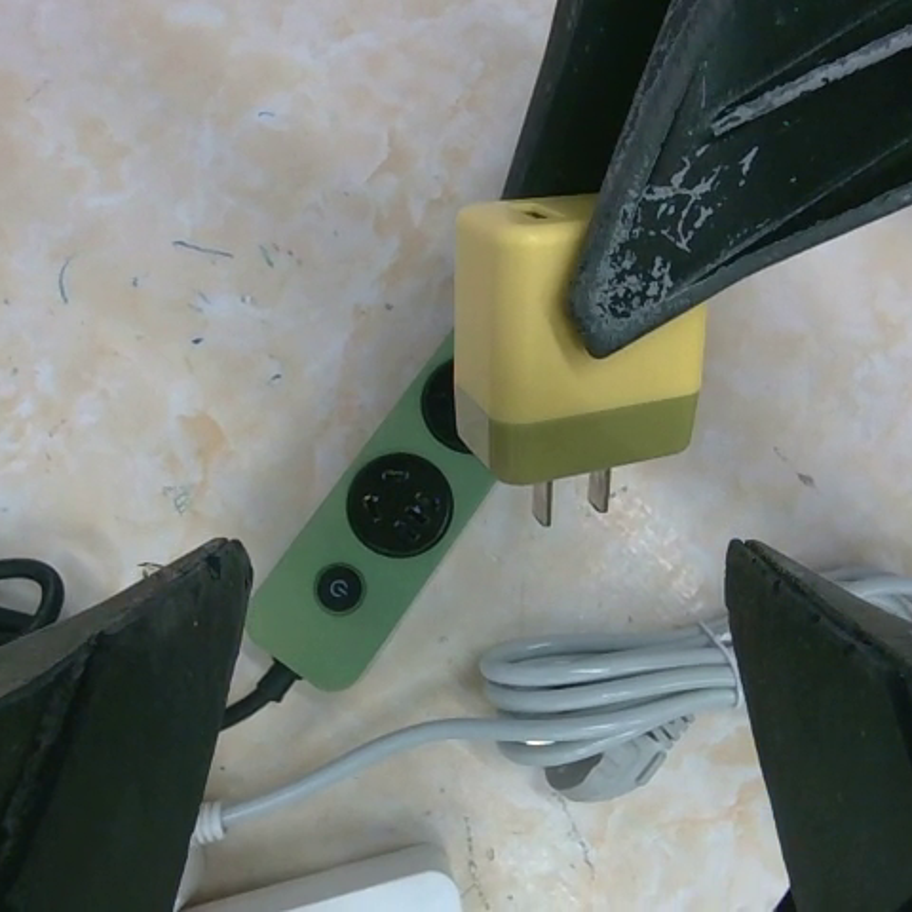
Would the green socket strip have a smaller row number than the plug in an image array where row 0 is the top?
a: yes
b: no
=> b
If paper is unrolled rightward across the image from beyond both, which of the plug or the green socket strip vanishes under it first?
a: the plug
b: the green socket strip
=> b
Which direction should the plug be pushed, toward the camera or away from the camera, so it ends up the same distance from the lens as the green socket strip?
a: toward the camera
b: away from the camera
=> b
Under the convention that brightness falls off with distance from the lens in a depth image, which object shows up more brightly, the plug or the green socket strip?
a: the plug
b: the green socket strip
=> a
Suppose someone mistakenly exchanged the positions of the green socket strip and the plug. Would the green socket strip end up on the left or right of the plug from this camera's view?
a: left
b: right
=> b
